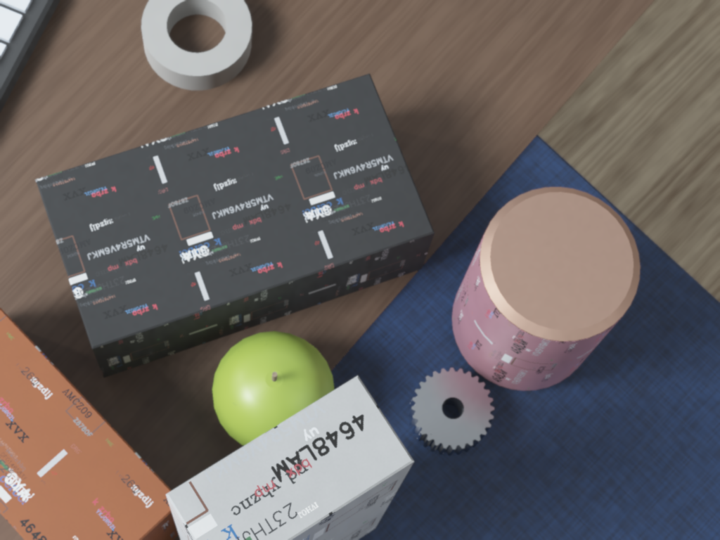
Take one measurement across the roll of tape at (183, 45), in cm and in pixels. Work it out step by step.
Real size: about 5.6 cm
Edge pixels: (144, 45), (251, 45)
Size in pixels = 251 - 144 = 107 px
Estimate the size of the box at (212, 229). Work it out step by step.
Real size: about 17.3 cm
Edge pixels: (69, 278), (406, 164)
Size in pixels = sqrt((406 - 69)^2 + (278 - 164)^2) = 356 px
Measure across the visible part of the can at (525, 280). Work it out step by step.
Real size: about 7.0 cm
Edge pixels: (475, 255), (614, 324)
Size in pixels = sqrt((614 - 475)^2 + (324 - 255)^2) = 155 px
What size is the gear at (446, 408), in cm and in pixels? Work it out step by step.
Real size: about 4.1 cm
Edge pixels: (415, 390), (486, 432)
Size in pixels = sqrt((486 - 415)^2 + (432 - 390)^2) = 82 px
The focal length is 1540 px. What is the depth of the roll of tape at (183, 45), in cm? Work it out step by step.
Distance = focal length * real size / size in pixels = 1540 * 5.6 / 107 = 80.6 cm
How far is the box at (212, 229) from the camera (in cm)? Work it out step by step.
Distance = focal length * real size / size in pixels = 1540 * 17.3 / 356 = 74.8 cm
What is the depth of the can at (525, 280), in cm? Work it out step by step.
Distance = focal length * real size / size in pixels = 1540 * 7.0 / 155 = 69.5 cm
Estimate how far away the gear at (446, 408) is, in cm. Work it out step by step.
Distance = focal length * real size / size in pixels = 1540 * 4.1 / 82 = 77.0 cm
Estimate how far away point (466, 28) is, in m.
0.854
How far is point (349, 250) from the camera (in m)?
0.746
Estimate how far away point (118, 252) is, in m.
0.738
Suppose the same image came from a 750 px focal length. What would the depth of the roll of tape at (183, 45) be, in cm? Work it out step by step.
Distance = focal length * real size / size in pixels = 750 * 5.6 / 107 = 39.3 cm
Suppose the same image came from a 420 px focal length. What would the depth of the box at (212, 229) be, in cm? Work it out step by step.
Distance = focal length * real size / size in pixels = 420 * 17.3 / 356 = 20.4 cm
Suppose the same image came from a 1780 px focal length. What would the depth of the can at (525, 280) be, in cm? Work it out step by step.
Distance = focal length * real size / size in pixels = 1780 * 7.0 / 155 = 80.4 cm
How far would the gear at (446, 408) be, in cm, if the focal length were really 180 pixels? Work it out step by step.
Distance = focal length * real size / size in pixels = 180 * 4.1 / 82 = 9.0 cm
